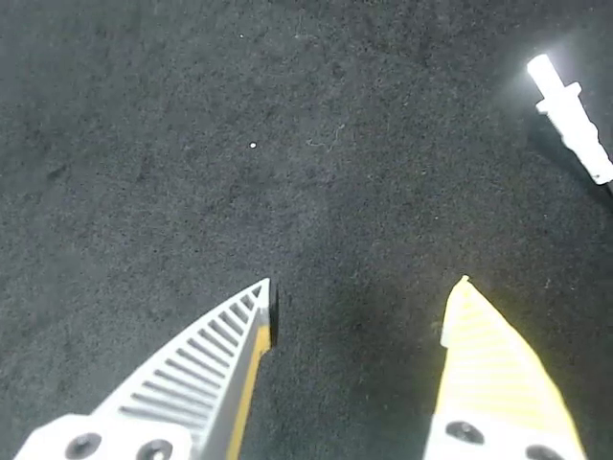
(1) Say the depth of point [439, 241].
Solution: 168 millimeters.
(2) Please compare point [168, 379] and the loose plug near [572, 111] and say which is nearer to the camera.
Solution: Point [168, 379].
(3) Where along the depth axis is point [379, 67], counting from the camera?
Solution: 184 millimeters.
(4) Tell me if point [481, 110] is nearer to the camera than 220 millimeters. True or false?
Solution: True.
(5) Where along the depth axis is point [220, 277], counting from the camera?
Solution: 172 millimeters.
